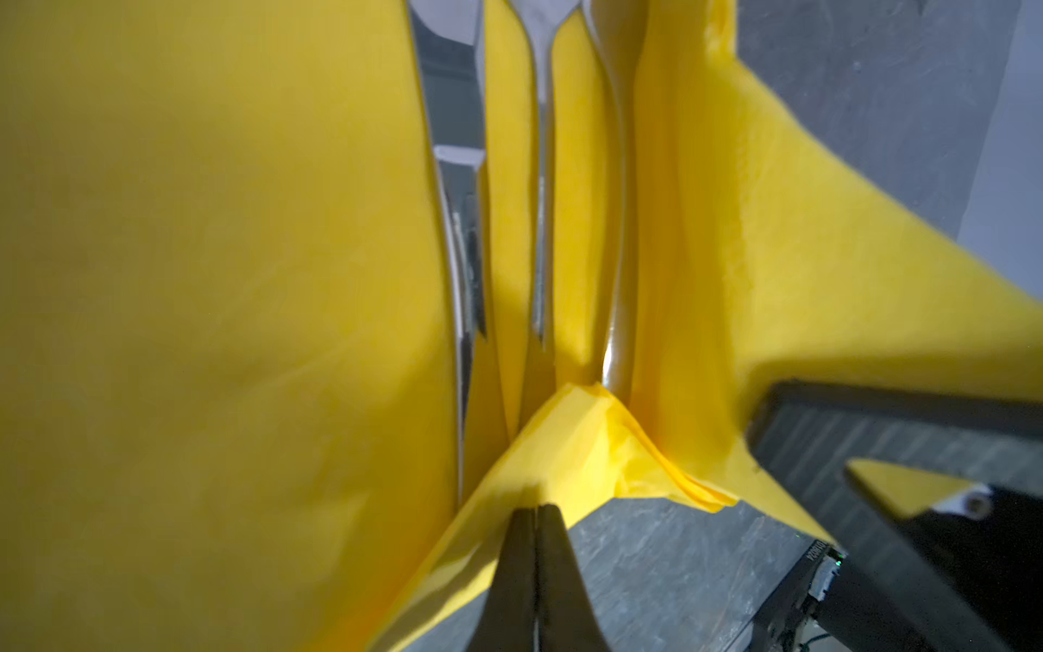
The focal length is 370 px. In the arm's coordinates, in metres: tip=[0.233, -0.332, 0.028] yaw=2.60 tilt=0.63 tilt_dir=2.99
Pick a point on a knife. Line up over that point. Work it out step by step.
Knife: at (447, 23)
Spot straight below the gripper: (500, 503)
Gap right in the image: about -0.012 m
Gap up in the image: about 0.106 m
Image right, in the arm's axes = (cos(yaw), sin(yaw)) = (cos(2.60), sin(2.60)) = (-0.857, 0.516)
Image up, in the arm's axes = (-sin(yaw), cos(yaw)) = (-0.516, -0.857)
Move = gap right * image right + gap up * image up = -0.012 * (-0.857, 0.516) + 0.106 * (-0.516, -0.857) = (-0.044, -0.097) m
Target = tip + move = (0.233, -0.332) + (-0.044, -0.097) = (0.189, -0.429) m
Distance to move = sqrt((-0.044)^2 + (-0.097)^2) = 0.107 m
Lined up before moving (within 0.02 m)? 0.107 >= 0.02, so no
